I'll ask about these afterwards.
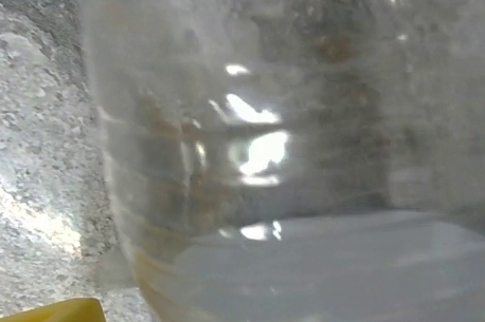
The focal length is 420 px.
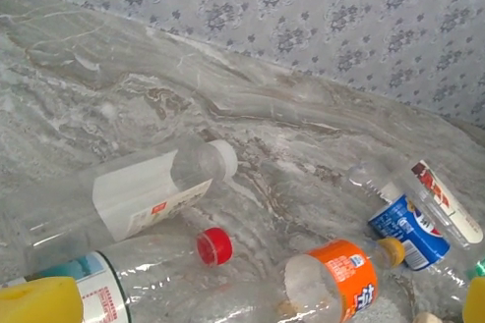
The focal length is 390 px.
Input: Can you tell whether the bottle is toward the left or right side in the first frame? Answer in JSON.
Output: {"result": "right"}
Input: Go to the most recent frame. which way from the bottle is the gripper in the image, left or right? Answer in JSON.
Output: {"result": "right"}
